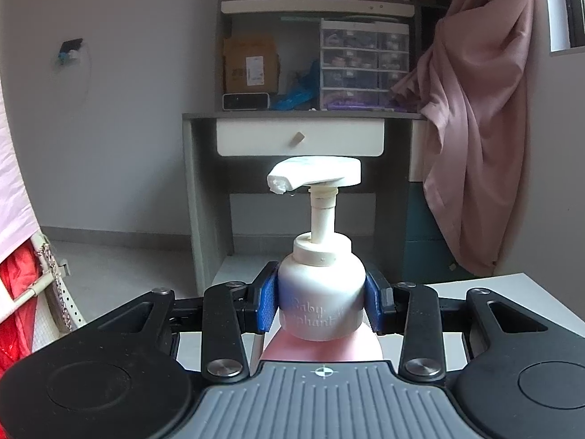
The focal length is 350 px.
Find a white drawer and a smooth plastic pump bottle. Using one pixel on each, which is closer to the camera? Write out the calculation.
White drawer: pixel (350, 136), depth ≈ 112.2 cm
Smooth plastic pump bottle: pixel (320, 280), depth ≈ 11.2 cm
Compare the depths: 11.2 < 112.2
Answer: smooth plastic pump bottle
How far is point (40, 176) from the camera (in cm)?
153.4
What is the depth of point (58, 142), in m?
1.501
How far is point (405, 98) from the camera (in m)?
1.333
